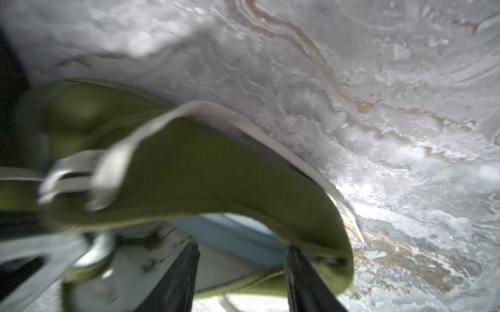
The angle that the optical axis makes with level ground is 71 degrees.
